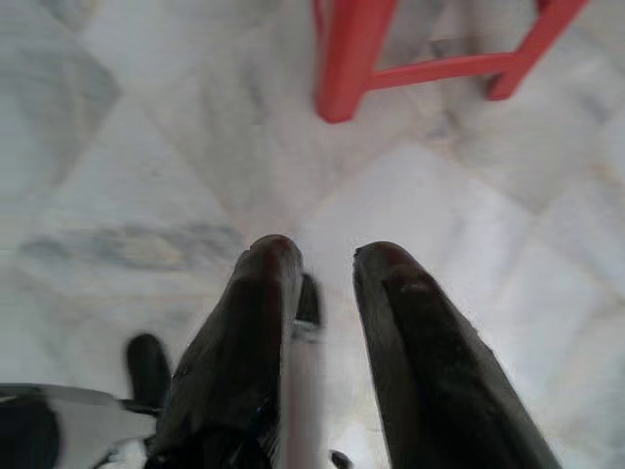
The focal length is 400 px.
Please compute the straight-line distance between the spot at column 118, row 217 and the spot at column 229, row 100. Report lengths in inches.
11 inches

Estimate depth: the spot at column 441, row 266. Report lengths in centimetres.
64 centimetres

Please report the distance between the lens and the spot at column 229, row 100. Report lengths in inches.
26 inches

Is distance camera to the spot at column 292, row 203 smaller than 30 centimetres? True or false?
false

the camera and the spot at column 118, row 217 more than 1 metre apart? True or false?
false

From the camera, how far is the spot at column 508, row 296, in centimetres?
64 centimetres

